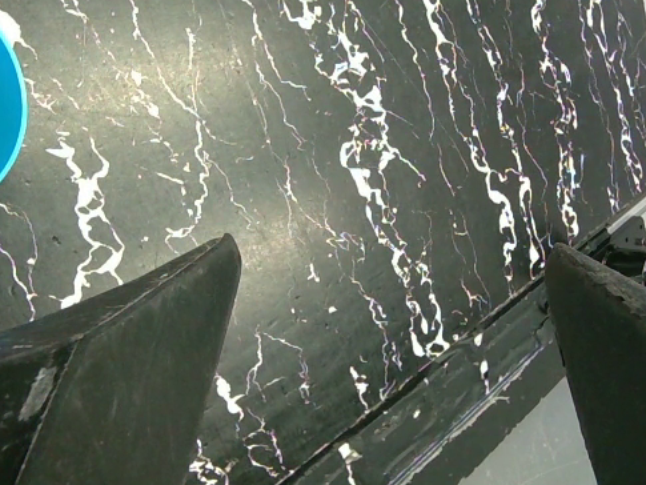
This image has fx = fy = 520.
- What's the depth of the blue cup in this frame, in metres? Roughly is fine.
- Around 0.27 m.
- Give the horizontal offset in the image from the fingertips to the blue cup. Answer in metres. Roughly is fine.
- Left 0.20 m.
